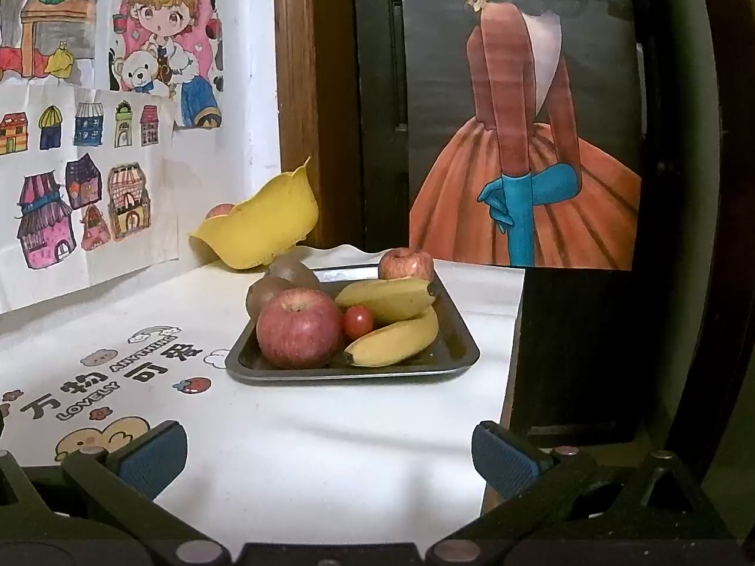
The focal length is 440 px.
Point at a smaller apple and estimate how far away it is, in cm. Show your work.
Position in the image: (405, 265)
Endpoints: (379, 263), (433, 265)
Span in the image = √((433 − 379)² + (265 − 263)²) = 54 px
Physical span ≈ 6.0 cm
Depth = focal length × physical span ÷ span in the image = 440 × 6.0 ÷ 54 = 48.9 cm
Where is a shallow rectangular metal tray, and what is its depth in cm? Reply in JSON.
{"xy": [460, 352], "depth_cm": 35.0}
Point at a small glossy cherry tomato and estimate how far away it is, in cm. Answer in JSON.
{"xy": [358, 321], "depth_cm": 33.8}
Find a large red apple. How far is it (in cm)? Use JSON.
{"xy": [299, 328], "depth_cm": 33.4}
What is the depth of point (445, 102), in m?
0.875
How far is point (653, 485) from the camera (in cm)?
6.5
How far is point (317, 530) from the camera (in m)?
0.200
